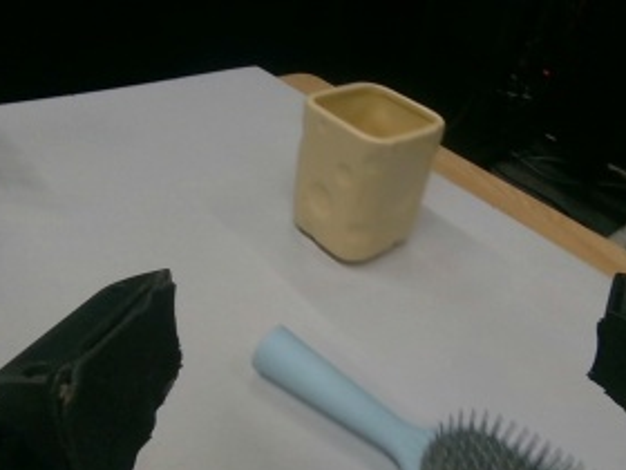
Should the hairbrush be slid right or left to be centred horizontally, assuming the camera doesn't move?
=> Left.
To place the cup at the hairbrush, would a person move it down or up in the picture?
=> Down.
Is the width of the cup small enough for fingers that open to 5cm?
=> Nope.
